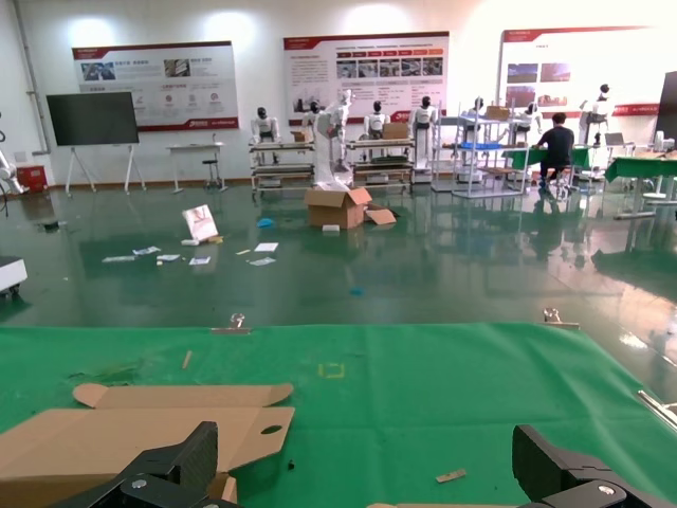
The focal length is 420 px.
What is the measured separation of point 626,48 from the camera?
6.274 meters

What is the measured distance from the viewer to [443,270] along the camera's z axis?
3585 millimetres

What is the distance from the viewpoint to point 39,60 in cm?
626.4

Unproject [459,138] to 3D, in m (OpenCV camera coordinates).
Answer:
(1.853, -1.844, 6.452)

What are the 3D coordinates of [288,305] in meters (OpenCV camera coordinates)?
(-0.376, 0.350, 2.974)

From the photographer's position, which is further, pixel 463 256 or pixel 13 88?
pixel 13 88

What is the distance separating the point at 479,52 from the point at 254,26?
11.487 ft

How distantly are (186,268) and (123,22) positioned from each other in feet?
15.775

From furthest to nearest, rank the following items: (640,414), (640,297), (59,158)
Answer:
(59,158) → (640,297) → (640,414)

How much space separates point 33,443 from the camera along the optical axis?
1.474 ft

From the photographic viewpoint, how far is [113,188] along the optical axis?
7074 millimetres

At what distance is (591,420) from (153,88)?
24.320ft

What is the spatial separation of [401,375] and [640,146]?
7.439 m

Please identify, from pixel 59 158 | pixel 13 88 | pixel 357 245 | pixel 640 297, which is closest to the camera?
pixel 640 297

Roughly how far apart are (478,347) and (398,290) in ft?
8.308

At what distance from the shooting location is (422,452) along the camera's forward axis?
0.467 metres

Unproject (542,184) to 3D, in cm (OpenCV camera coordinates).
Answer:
(303.5, -108.1, 621.6)

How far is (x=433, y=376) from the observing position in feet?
2.005

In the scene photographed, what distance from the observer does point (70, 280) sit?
341.0cm

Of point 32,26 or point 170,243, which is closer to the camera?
point 170,243

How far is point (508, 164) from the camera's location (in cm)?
635.9

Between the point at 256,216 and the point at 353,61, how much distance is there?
303.6 cm
